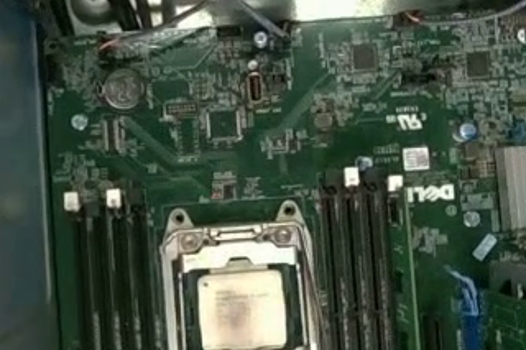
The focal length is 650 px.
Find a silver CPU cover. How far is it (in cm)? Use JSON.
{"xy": [239, 280], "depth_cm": 32.0}
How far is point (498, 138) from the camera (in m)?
0.332
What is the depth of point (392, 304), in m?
0.324
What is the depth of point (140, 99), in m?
0.329
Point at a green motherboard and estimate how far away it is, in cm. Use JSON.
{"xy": [439, 173], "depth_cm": 33.1}
